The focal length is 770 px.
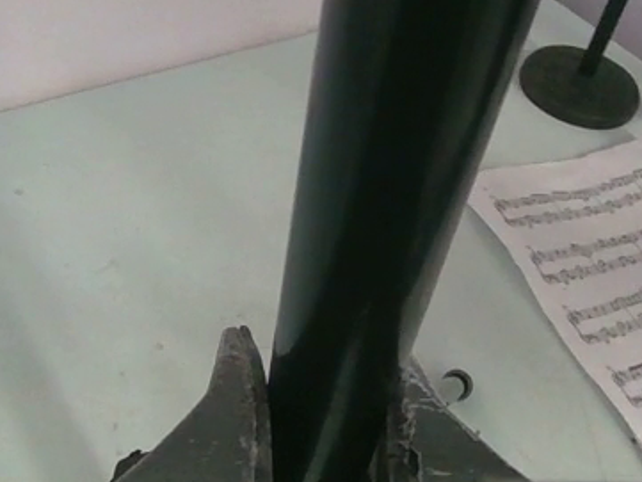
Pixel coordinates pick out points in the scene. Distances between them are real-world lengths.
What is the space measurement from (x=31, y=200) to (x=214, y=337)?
0.168m

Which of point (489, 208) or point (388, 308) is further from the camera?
point (489, 208)

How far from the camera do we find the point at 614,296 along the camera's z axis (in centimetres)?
53.4

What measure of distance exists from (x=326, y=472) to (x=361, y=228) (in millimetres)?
27

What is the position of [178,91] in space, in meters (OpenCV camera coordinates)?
(-0.115, -0.121, 0.630)

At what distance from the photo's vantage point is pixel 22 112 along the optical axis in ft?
1.921

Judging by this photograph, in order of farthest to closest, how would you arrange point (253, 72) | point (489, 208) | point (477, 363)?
point (253, 72)
point (489, 208)
point (477, 363)

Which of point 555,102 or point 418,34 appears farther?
point 555,102

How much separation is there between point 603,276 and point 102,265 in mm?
350

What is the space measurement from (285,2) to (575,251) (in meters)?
0.334

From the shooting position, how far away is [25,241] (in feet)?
1.647

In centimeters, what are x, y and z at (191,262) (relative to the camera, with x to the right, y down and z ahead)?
(-8.5, 1.4, 50.8)

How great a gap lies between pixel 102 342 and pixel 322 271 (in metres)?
0.393

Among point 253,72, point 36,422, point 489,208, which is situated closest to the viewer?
point 36,422

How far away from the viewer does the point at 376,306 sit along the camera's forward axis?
9.0 cm

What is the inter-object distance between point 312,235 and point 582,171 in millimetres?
582

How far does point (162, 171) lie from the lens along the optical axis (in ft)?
1.845

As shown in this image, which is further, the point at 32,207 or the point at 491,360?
the point at 32,207

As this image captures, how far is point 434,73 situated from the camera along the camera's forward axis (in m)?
0.071

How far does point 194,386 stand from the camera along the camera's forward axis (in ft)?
1.456

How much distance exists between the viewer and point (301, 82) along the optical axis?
26.01 inches

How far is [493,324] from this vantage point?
50.4 centimetres

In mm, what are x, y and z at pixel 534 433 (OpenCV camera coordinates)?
(129, 116, 450)
